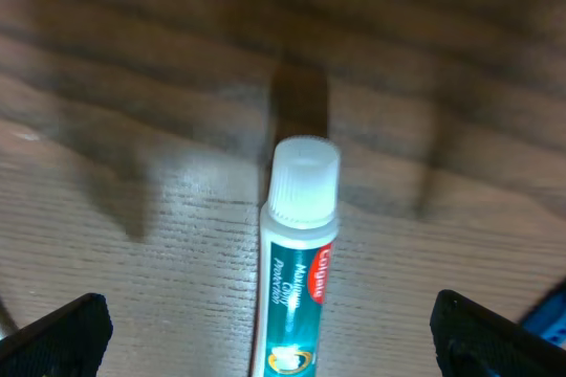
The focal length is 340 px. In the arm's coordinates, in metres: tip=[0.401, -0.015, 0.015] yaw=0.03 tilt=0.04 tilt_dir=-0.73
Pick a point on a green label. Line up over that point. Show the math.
Green label: at (298, 281)
Spot straight below the gripper: (258, 291)
Offset right in the picture ≈ 0.010 m
Offset up in the picture ≈ 0.009 m
Picture right, in the arm's axes = (cos(yaw), sin(yaw)) = (cos(0.03), sin(0.03)) = (1.000, 0.030)
Picture up, in the arm's axes = (-sin(yaw), cos(yaw)) = (-0.030, 1.000)
Move = offset right × picture right + offset up × picture up = 0.010 × (1.000, 0.030) + 0.009 × (-0.030, 1.000) = (0.010, 0.009) m
Goal = tip + move = (0.401, -0.015) + (0.010, 0.009) = (0.411, -0.006) m
Distance to move = √(0.010² + 0.009²) = 0.013 m
Lined up already (within 0.02 m)? 0.013 < 0.02, so yes
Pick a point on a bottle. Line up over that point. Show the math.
Bottle: at (298, 213)
Spot straight below the gripper: (258, 291)
Offset right in the picture ≈ 0.009 m
Offset up in the picture ≈ 0.030 m
Picture right, in the arm's axes = (cos(yaw), sin(yaw)) = (cos(0.03), sin(0.03)) = (1.000, 0.030)
Picture up, in the arm's axes = (-sin(yaw), cos(yaw)) = (-0.030, 1.000)
Move = offset right × picture right + offset up × picture up = 0.009 × (1.000, 0.030) + 0.030 × (-0.030, 1.000) = (0.008, 0.030) m
Goal = tip + move = (0.401, -0.015) + (0.008, 0.030) = (0.409, 0.015) m
Distance to move = √(0.008² + 0.030²) = 0.031 m
Lined up already (within 0.02 m)? 0.031 ≥ 0.02, so no
